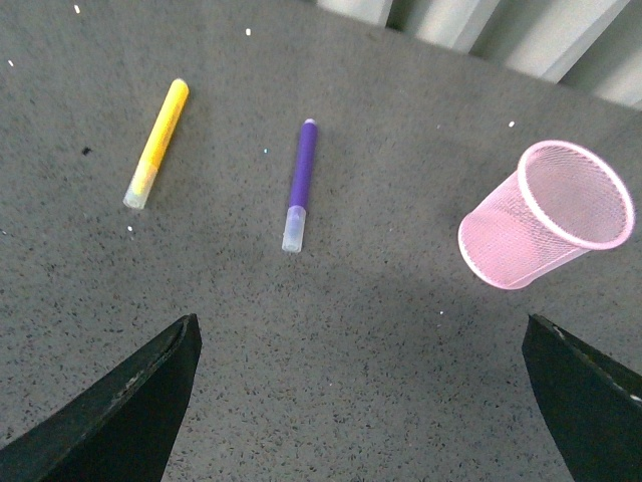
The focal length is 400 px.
What's the range from the camera to pixel (364, 400) in centimetres? Just the number.
27.8
What's the range from the camera to pixel (392, 295) in centimetres? Just the number.
31.9
What's the range from the camera to pixel (494, 330) in centimetres? Just the number.
32.3
What's the range from the camera to pixel (447, 215) in centimetres? Just the number.
36.9
What's the range from the camera to pixel (177, 33) in centimetres? Just the number.
41.1
What's the range from the camera to pixel (433, 101) in centimetres? Just the number.
44.2
How far is it from pixel (433, 101) over to pixel (447, 215) in centimetres? Just the number.
15.1
